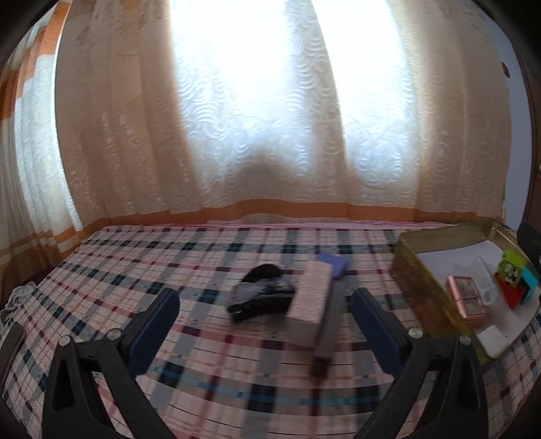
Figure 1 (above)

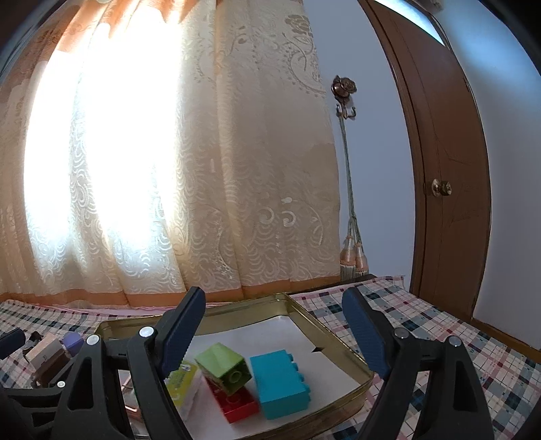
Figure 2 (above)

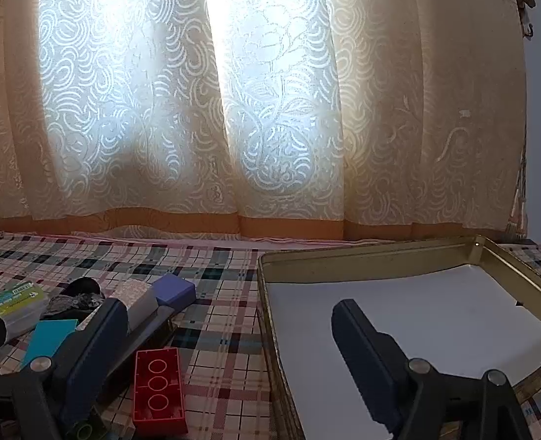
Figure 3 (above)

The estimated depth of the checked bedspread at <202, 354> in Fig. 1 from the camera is 16.2 cm.
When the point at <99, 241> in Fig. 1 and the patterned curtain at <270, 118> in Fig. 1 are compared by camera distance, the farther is the point at <99, 241> in Fig. 1.
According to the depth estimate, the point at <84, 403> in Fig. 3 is 5.9 cm from the camera.
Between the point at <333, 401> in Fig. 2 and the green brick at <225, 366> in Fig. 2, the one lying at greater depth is the green brick at <225, 366> in Fig. 2.
